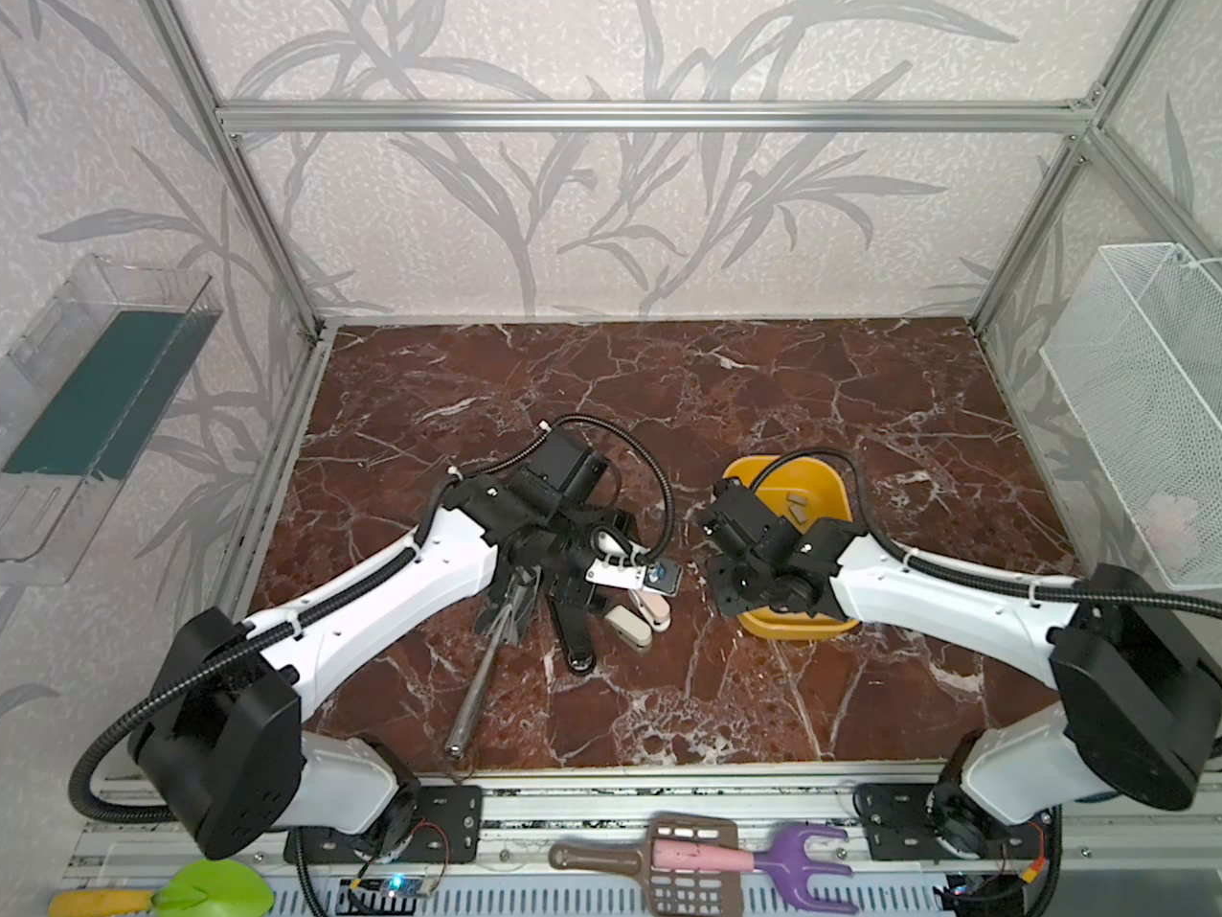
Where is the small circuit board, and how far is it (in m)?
(357, 896), 0.740 m
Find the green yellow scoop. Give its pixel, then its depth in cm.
(204, 902), 69.3 cm
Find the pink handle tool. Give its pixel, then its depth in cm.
(664, 853), 70.7 cm
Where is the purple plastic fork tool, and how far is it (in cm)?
(793, 865), 71.4 cm
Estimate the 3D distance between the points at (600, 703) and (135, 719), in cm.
54.7
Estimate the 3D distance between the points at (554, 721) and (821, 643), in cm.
34.2
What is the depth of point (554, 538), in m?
0.632
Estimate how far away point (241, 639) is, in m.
0.447
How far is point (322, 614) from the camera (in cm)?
46.4
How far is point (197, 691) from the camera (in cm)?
46.2
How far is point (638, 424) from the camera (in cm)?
110.3
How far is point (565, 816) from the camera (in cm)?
77.1
